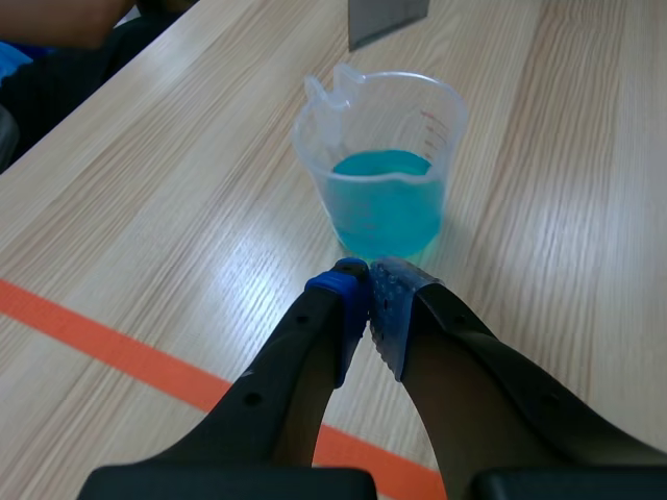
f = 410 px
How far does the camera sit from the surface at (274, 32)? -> About 44.5 centimeters.
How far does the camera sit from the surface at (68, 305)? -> About 27.6 centimeters.
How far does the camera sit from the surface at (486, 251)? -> About 27.2 centimeters.
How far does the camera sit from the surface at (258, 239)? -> About 29.3 centimeters.
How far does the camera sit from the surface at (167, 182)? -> About 33.3 centimeters.
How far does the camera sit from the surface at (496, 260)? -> About 26.7 centimeters.
